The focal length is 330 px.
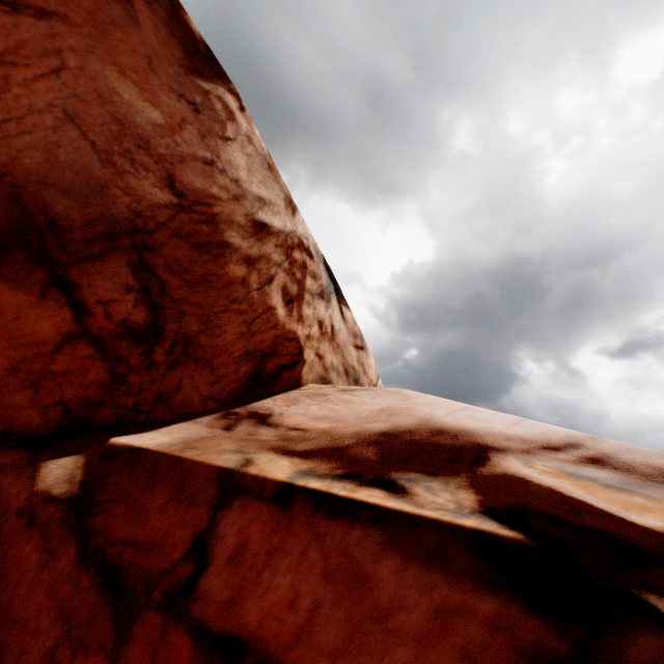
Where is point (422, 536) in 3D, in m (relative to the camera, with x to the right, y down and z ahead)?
(0.66, 1.50, 2.43)

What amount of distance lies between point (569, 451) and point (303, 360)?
4976mm

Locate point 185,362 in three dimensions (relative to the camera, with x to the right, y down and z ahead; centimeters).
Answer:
(-259, 54, 586)

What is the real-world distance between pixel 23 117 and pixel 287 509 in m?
6.61

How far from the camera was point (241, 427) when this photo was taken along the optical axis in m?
5.21

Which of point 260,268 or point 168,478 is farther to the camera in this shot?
point 260,268

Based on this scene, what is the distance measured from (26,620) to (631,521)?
5037mm

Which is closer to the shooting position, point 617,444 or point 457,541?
point 457,541

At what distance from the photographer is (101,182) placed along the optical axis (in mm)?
5000

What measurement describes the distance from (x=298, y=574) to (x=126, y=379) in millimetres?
4347

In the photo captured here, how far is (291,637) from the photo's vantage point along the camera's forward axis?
7.61ft

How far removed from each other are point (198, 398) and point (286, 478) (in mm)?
3373

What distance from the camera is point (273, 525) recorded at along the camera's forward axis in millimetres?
2941

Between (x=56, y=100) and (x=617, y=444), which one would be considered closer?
(x=617, y=444)

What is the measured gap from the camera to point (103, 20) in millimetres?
6199

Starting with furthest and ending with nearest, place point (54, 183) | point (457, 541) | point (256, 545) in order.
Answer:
1. point (54, 183)
2. point (256, 545)
3. point (457, 541)

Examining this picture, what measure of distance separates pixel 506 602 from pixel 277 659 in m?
1.57

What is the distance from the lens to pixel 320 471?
3418 millimetres

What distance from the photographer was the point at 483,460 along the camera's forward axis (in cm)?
332

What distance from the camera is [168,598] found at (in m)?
2.78

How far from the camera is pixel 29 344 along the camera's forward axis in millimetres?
4797

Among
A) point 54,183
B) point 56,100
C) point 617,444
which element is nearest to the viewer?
point 617,444

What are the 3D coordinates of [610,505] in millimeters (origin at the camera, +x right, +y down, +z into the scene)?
(2073, 1293, 2471)
